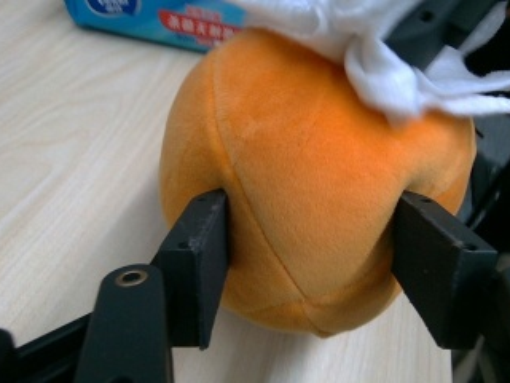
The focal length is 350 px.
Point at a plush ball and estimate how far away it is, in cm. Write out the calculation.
Pixel: (274, 138)
Edges: (245, 316), (348, 81)
Span in pixels = √((348 − 245)² + (316 − 81)²) = 257 px
True span ≈ 7.1 cm
Distance from the camera = focal length × true span ÷ span in pixels = 350 × 7.1 ÷ 257 = 9.7 cm
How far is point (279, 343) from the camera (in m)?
0.16
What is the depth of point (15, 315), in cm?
14.0
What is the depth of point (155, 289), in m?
0.06
